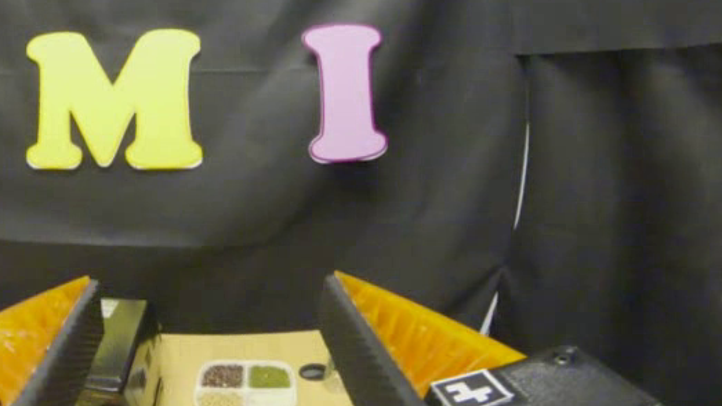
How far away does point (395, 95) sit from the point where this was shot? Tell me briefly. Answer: The image puts point (395, 95) at a depth of 0.909 metres.
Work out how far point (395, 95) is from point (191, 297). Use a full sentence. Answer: The vector from point (395, 95) to point (191, 297) has a length of 0.631 metres.
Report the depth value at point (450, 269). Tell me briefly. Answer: The z-distance from the camera to point (450, 269) is 1.041 metres.
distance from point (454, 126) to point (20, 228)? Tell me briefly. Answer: Going straight from point (454, 126) to point (20, 228) covers 0.956 metres.
